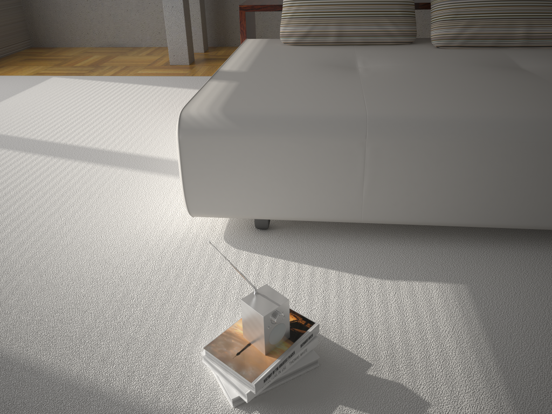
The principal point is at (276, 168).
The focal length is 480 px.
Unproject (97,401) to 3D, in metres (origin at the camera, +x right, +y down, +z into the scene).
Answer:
(-0.46, 0.60, 1.23)

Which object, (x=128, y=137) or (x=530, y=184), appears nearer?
(x=530, y=184)

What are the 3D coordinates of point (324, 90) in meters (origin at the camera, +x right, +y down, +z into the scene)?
(0.20, -0.32, 1.92)

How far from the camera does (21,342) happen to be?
1424mm

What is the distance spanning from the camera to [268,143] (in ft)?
5.55

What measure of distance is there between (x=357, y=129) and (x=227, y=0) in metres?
4.18

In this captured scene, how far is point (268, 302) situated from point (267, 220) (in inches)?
27.9

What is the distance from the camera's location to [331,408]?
1.20 m

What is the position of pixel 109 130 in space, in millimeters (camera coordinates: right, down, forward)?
(-1080, -250, 3084)

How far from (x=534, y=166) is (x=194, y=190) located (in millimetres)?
1205

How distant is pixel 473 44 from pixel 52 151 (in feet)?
8.05

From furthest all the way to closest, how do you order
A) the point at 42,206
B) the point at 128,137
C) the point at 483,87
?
the point at 128,137
the point at 42,206
the point at 483,87

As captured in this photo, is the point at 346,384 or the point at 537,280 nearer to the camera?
the point at 346,384

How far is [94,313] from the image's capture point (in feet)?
5.02

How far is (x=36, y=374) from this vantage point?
1.31 metres

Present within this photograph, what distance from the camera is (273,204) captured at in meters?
1.79

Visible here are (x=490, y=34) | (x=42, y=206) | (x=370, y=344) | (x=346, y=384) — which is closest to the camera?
(x=346, y=384)

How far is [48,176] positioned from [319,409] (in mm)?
1906

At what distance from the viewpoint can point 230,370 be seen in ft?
3.97

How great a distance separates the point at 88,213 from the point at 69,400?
3.32 feet

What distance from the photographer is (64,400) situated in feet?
4.05

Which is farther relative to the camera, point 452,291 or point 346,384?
point 452,291

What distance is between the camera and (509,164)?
1.63 m
